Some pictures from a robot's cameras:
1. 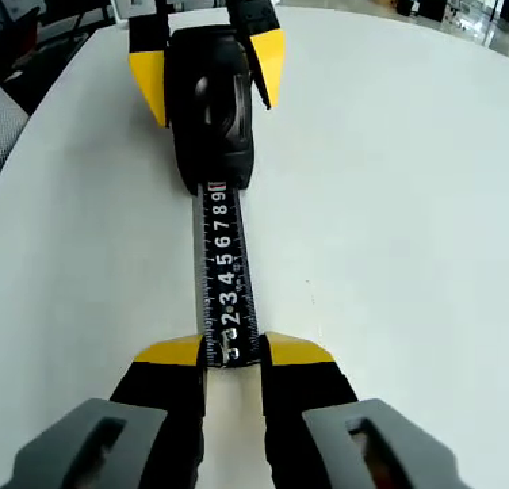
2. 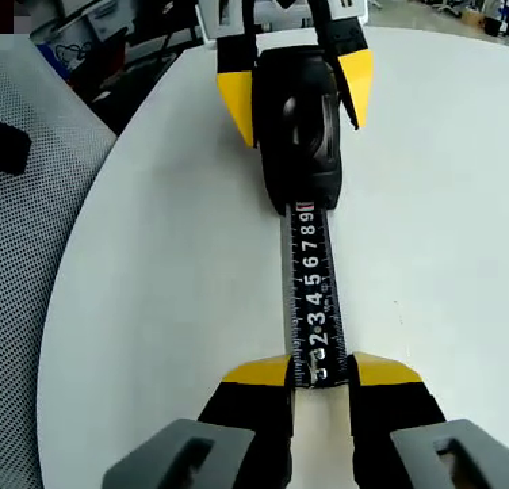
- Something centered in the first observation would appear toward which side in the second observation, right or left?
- Right
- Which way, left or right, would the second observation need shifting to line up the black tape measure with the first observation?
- Left
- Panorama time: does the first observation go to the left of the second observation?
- No
